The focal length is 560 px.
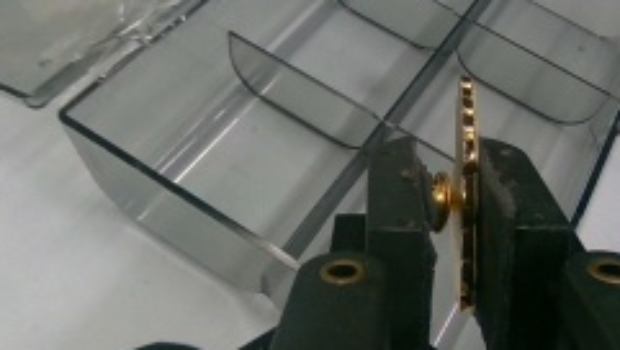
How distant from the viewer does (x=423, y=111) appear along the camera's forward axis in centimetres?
20.4

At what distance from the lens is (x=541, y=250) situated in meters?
0.070

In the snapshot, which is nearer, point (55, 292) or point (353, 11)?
point (55, 292)

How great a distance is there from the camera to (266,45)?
0.701 feet

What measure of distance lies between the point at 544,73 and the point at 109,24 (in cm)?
14.3

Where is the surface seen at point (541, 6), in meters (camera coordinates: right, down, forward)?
(0.104, -0.076, 0.240)

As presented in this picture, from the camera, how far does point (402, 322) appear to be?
7.5cm

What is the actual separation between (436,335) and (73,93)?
11.8cm

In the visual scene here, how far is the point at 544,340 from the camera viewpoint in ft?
0.237

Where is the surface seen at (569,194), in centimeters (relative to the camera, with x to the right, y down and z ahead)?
(9.1, 0.7, 18.6)

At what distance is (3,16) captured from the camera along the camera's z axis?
215 mm

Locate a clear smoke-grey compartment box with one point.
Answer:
(227, 222)

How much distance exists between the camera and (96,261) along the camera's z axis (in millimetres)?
172

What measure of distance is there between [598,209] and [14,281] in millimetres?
187

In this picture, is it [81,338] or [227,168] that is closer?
[81,338]

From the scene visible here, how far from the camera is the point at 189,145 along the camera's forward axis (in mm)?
191

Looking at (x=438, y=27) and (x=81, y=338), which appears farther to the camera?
(x=438, y=27)

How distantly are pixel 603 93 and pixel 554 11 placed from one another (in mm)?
72
